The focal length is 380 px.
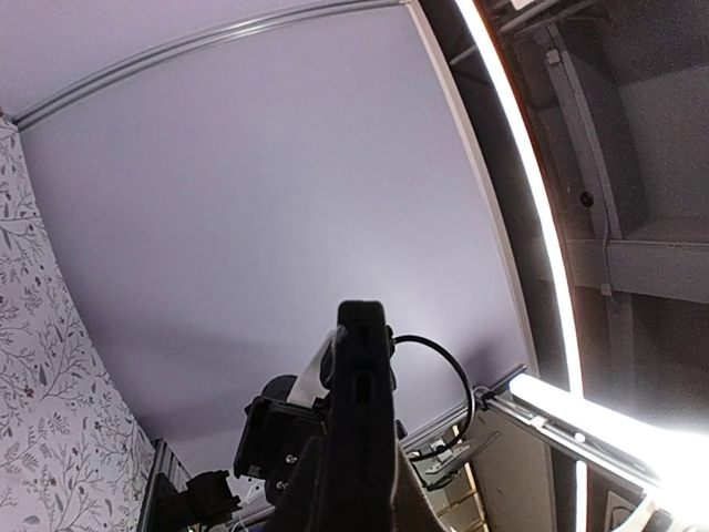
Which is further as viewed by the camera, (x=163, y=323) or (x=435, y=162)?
(x=435, y=162)

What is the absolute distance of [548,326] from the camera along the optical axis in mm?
2777

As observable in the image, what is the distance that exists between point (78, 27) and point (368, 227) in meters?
0.769

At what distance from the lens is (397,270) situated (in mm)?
826

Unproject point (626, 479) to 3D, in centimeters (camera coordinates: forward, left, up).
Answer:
(45.3, -47.3, -37.5)

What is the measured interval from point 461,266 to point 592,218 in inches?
73.26

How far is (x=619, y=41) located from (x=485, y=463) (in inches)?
187.77

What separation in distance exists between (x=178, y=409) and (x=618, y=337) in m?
2.779

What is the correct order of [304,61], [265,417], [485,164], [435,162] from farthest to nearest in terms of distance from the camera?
[485,164]
[435,162]
[304,61]
[265,417]

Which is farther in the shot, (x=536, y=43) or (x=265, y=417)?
(x=536, y=43)

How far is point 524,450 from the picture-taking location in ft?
11.124

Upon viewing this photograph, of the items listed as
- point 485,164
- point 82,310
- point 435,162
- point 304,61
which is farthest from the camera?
point 485,164

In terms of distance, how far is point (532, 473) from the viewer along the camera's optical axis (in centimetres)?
333.8

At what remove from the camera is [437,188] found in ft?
2.776

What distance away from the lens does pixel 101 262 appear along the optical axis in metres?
0.624

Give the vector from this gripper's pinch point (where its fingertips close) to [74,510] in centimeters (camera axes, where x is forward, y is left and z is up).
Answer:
(20.4, 33.0, -24.6)

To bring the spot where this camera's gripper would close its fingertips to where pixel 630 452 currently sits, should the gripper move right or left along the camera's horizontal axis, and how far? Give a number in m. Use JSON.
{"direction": "right", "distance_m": 0.472}

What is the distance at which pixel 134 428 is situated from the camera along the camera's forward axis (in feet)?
1.935

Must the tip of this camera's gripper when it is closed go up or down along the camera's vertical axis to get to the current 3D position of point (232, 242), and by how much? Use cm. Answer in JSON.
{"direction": "up", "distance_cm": 8.8}

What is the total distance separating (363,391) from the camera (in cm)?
7.3

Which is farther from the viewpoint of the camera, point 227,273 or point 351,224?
point 351,224

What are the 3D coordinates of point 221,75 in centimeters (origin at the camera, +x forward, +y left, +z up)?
(67.6, 26.4, 37.5)

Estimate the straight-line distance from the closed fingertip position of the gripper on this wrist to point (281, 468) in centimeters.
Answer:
16.6

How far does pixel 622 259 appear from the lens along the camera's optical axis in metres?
1.948

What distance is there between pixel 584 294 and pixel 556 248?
0.636m

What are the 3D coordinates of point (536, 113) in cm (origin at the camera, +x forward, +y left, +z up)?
(245.6, -139.1, 110.1)

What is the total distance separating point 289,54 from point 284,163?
9.58 inches
